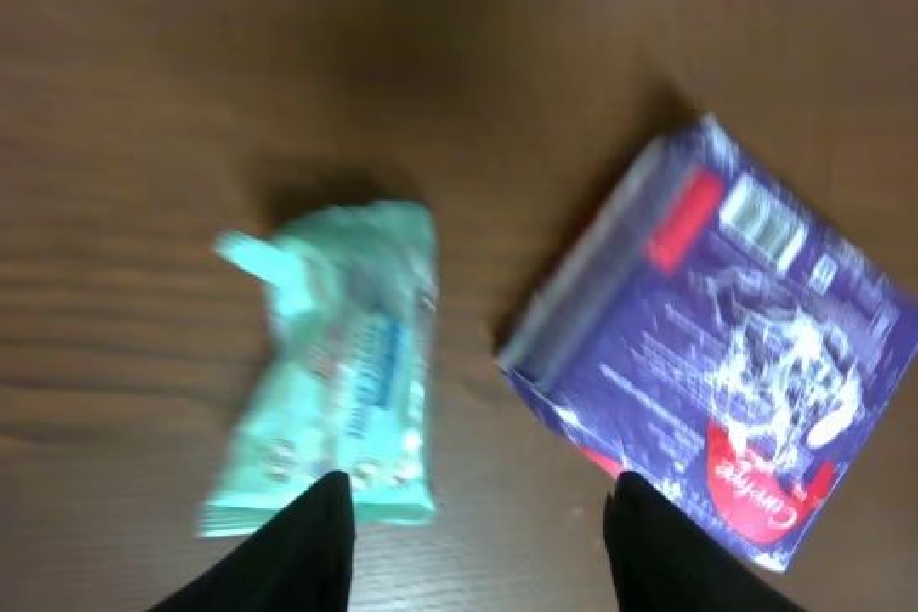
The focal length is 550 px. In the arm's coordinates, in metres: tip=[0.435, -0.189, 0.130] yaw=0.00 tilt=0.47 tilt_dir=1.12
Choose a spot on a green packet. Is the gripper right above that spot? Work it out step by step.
Green packet: pixel (335, 417)
Where the gripper would land: (411, 390)
Gap right in the image ~ -0.026 m
Gap up in the image ~ -0.007 m
Image right, in the arm's axes = (cos(yaw), sin(yaw)) = (cos(0.00), sin(0.00)) = (1.000, 0.000)
Image up, in the arm's axes = (-sin(yaw), cos(yaw)) = (0.000, 1.000)
Move = gap right * image right + gap up * image up = -0.026 * (1.000, 0.000) + (-0.007) * (0.000, 1.000) = (-0.026, -0.007) m
Target = tip + move = (0.435, -0.189) + (-0.026, -0.007) = (0.409, -0.196) m
Distance to move = sqrt((-0.026)**2 + (-0.007)**2) = 0.027 m
Lined up (within 0.02 m)? 0.027 >= 0.02, so no
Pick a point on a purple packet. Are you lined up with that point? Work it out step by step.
Purple packet: pixel (718, 339)
Where the gripper would land: (411, 390)
Gap right in the image ~ 0.100 m
Gap up in the image ~ 0.020 m
Image right, in the arm's axes = (cos(yaw), sin(yaw)) = (cos(0.00), sin(0.00)) = (1.000, 0.000)
Image up, in the arm's axes = (-sin(yaw), cos(yaw)) = (0.000, 1.000)
Move = gap right * image right + gap up * image up = 0.100 * (1.000, 0.000) + 0.020 * (0.000, 1.000) = (0.100, 0.020) m
Target = tip + move = (0.435, -0.189) + (0.100, 0.020) = (0.535, -0.169) m
Distance to move = sqrt(0.100**2 + 0.020**2) = 0.102 m
Lined up (within 0.02 m)? 0.102 >= 0.02, so no
